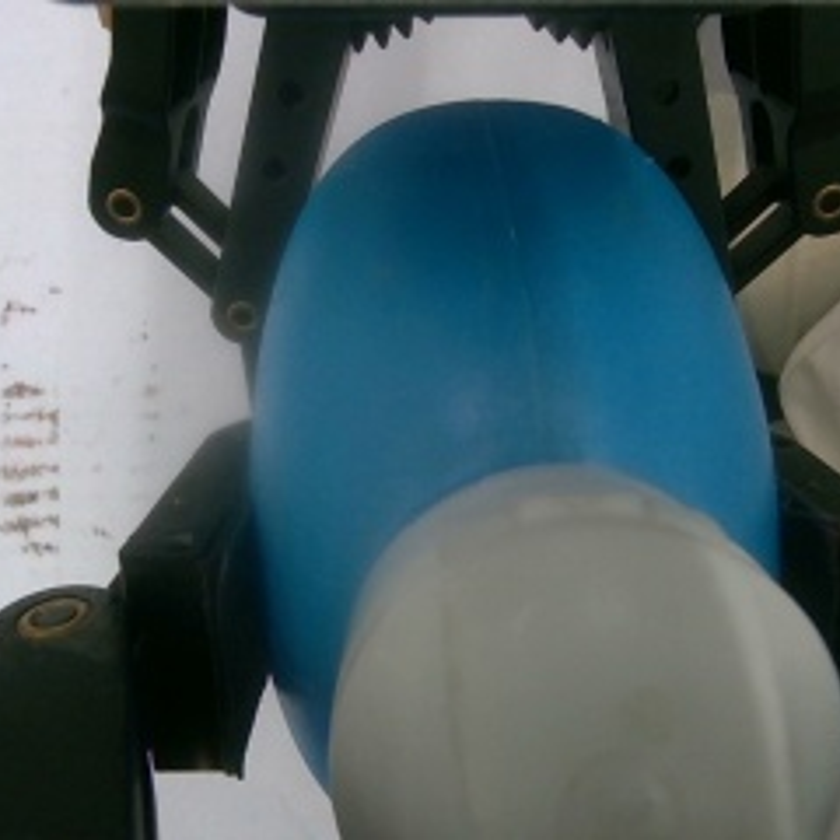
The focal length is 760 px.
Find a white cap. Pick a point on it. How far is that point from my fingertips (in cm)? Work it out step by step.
Where the fingertips would meet: at (485, 471), depth ≈ 11.4 cm
White cap: at (593, 694), depth ≈ 4.8 cm
Forward = object depth − fingertip depth = 4.8 − 11.4 = -6.6 cm
Right of the fingertips ≈ 0.1 cm
Down from the fingertips ≈ 1.0 cm
Straight-line distance = √(forward² + right² + down²) = √((-6.6)² + 0.1² + 1.0²) = 6.7 cm
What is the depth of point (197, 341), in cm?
31.3
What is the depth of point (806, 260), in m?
0.419
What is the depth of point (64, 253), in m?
0.312
